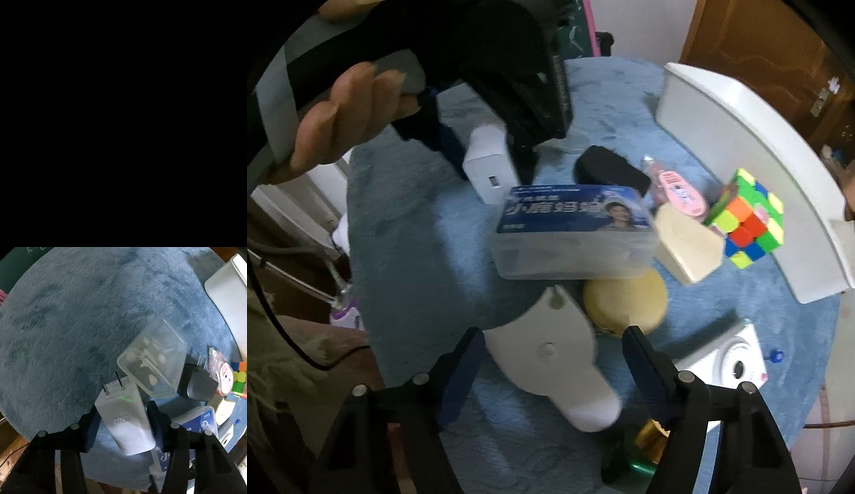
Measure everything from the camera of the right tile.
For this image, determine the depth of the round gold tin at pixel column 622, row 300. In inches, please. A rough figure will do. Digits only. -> 5
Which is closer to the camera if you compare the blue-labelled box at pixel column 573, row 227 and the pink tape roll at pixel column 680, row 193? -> blue-labelled box
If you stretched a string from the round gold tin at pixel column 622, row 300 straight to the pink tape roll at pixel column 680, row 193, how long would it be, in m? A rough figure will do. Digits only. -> 0.11
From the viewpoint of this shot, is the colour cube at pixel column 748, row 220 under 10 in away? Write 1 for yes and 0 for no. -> 1
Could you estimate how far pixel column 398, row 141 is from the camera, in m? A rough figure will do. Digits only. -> 0.21
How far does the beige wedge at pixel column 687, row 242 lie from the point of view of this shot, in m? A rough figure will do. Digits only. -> 0.14
